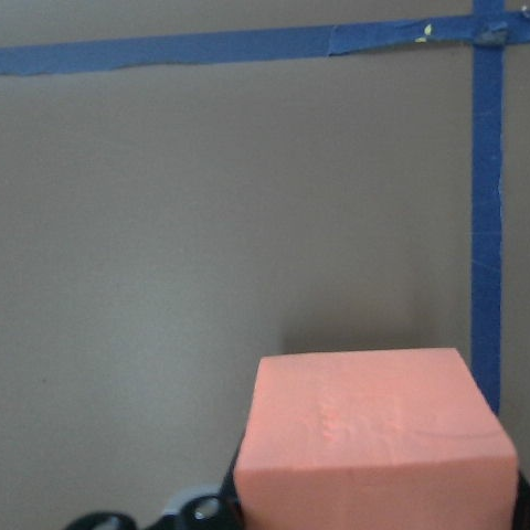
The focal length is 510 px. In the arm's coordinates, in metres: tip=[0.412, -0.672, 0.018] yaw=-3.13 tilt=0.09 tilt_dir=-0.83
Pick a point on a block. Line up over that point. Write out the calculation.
Block: pixel (363, 441)
Spot straight below the gripper: (364, 451)
Error right in the picture ≈ 0.000 m
Error up in the picture ≈ 0.018 m
Picture right, in the arm's axes = (cos(yaw), sin(yaw)) = (cos(-3.13), sin(-3.13)) = (-1.000, -0.012)
Picture up, in the arm's axes = (-sin(yaw), cos(yaw)) = (0.012, -1.000)
Move = error right × picture right + error up × picture up = 0.000 × (-1.000, -0.012) + 0.018 × (0.012, -1.000) = (0.000, -0.018) m
Target = tip + move = (0.412, -0.672) + (0.000, -0.018) = (0.412, -0.690) m
Length of the move = √(0.000² + (-0.018)²) = 0.018 m
Lined up before the move (within 0.02 m)? 0.018 < 0.02, so yes
